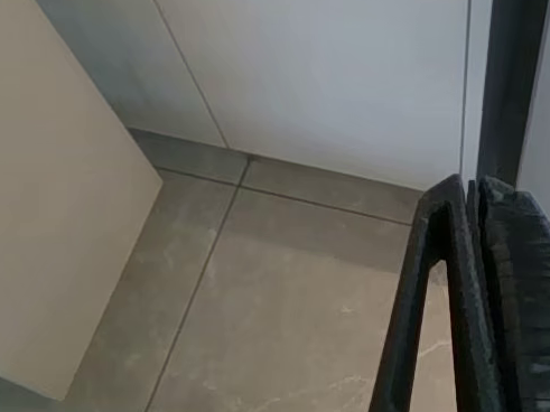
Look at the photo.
Tell which is farther away: the spot at column 494, row 89 or the spot at column 109, row 395.
Answer:
The spot at column 109, row 395
Quick check: how far is the spot at column 287, row 288 from the spot at column 104, row 106?
Answer:
0.310 meters
If you stretched a string from the spot at column 494, row 89 straight to the spot at column 109, row 395, how long would it be?
Answer:
0.602 meters
What's the depth to the spot at column 323, row 34?
Answer:
0.672 meters
What is the true 3D distance from the spot at column 323, row 34 to the spot at column 6, row 372?
Answer:
0.471 meters
What's the z-distance of the spot at column 104, row 106 from the camera?
Answer:
0.818 meters
Find the depth of the spot at column 287, row 288.
Answer:
0.935 meters
How far from the camera would you say the spot at column 251, row 396 is?
Answer:
0.890 meters
